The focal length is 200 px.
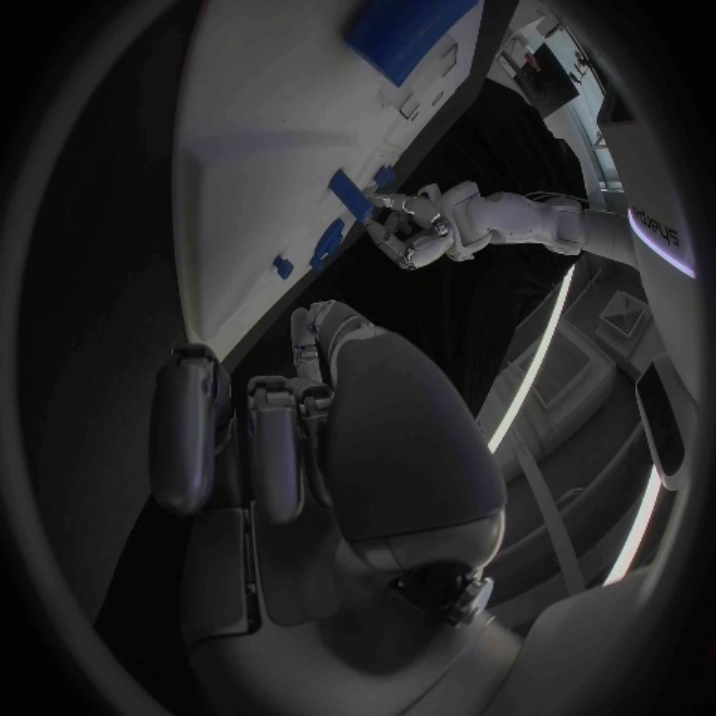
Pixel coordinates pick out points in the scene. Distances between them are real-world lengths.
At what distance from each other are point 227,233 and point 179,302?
5.7cm

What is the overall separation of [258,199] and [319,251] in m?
0.21

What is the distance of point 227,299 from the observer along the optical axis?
0.11 m

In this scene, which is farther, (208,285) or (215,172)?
(208,285)

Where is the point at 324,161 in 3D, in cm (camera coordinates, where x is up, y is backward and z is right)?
(9.6, -10.0, -1.7)

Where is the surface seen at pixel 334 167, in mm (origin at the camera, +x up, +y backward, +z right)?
(108, -119, -13)

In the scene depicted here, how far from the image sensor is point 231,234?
0.07 metres

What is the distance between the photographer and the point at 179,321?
0.10m

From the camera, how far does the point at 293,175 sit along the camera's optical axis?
0.274 ft

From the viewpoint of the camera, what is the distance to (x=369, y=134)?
0.14 metres

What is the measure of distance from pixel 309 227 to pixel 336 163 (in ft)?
0.23

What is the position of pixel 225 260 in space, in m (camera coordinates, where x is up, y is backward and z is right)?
(0.037, -0.080, -0.060)

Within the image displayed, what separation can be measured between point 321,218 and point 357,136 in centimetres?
7.9

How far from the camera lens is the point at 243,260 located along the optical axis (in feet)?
0.32

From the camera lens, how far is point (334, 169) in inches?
4.75

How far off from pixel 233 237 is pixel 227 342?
0.15 meters

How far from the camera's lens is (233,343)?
218mm

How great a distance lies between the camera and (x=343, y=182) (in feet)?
0.43
